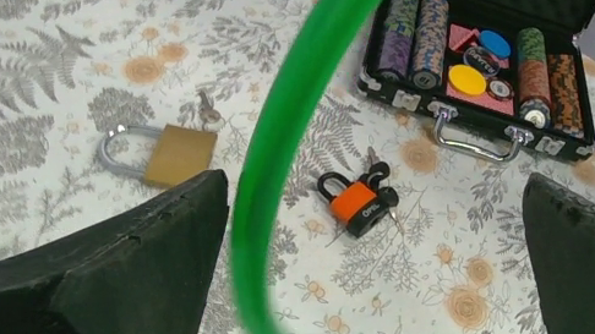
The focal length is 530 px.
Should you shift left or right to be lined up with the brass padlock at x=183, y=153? Left.
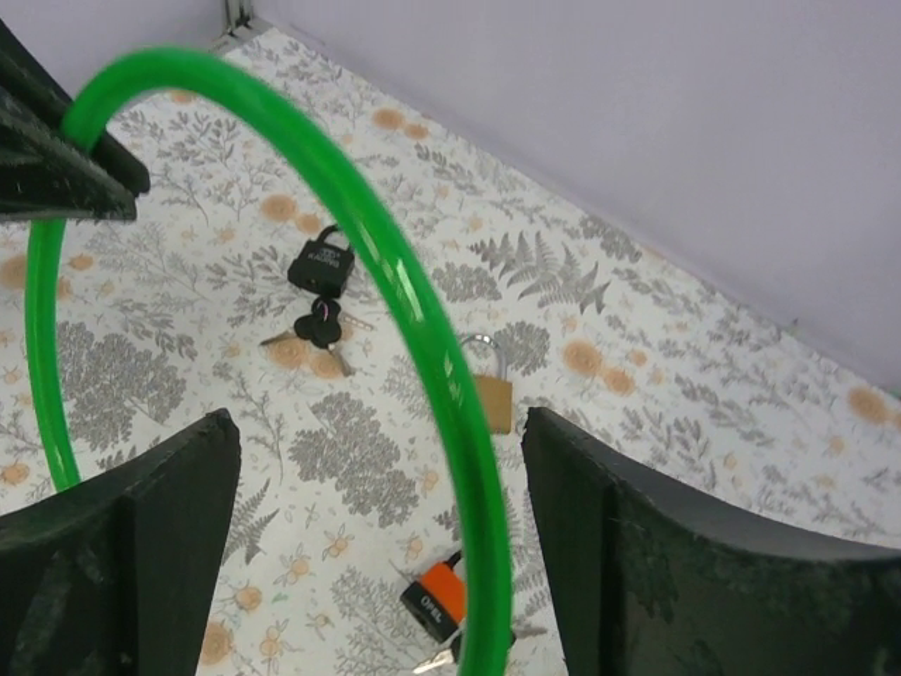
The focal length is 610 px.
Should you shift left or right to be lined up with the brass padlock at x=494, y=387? Right.
